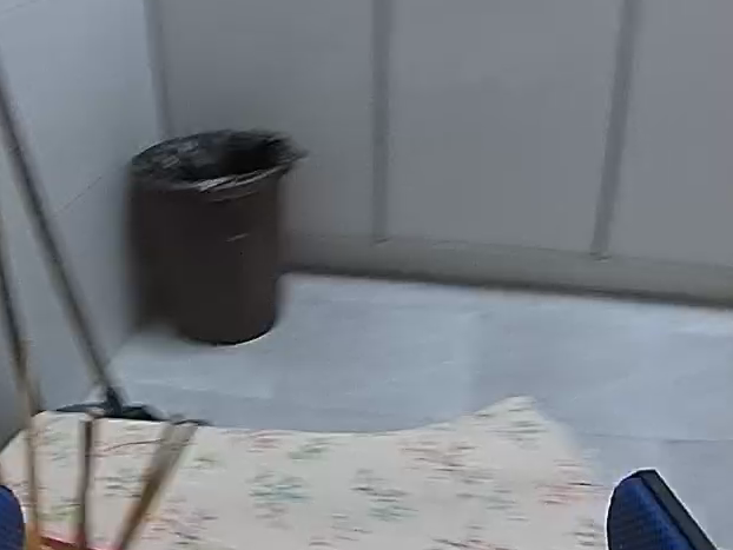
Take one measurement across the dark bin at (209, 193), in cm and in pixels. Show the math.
Physical size ~ 35.9 cm
Opposite edges: (189, 339), (220, 132)
Apparent size = sqrt((220 - 189)**2 + (339 - 132)**2) = 209 px
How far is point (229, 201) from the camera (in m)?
1.07
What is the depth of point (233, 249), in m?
1.12
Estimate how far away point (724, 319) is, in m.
1.22
